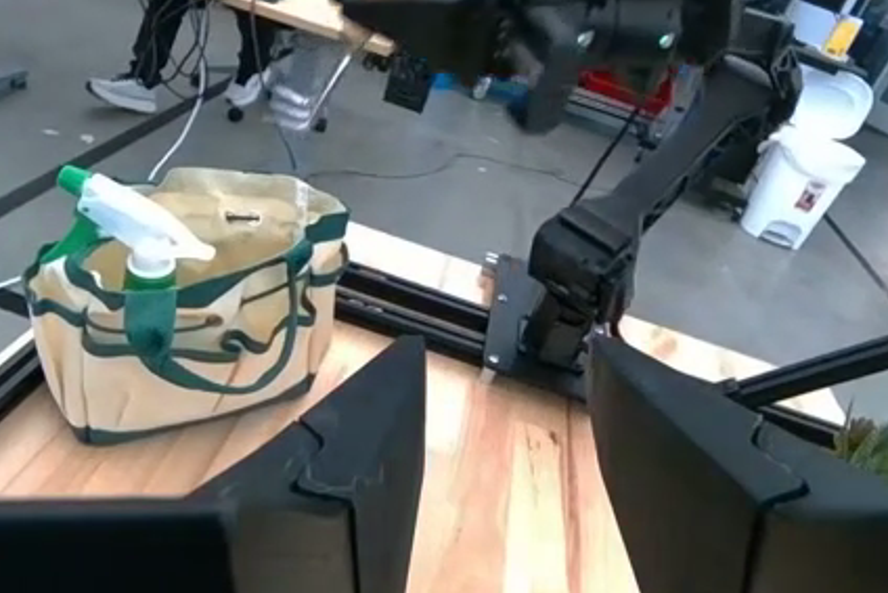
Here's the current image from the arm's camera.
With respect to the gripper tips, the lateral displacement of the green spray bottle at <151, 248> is 0.186 meters to the left.
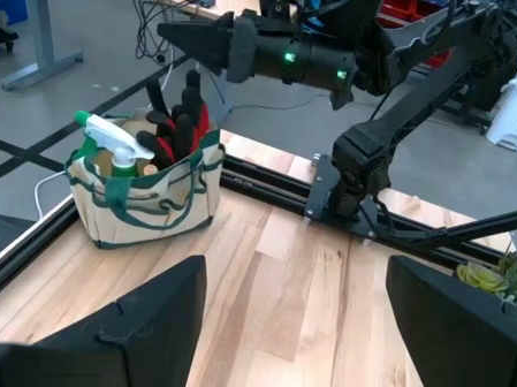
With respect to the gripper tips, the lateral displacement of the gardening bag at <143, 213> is 0.156 meters to the left.
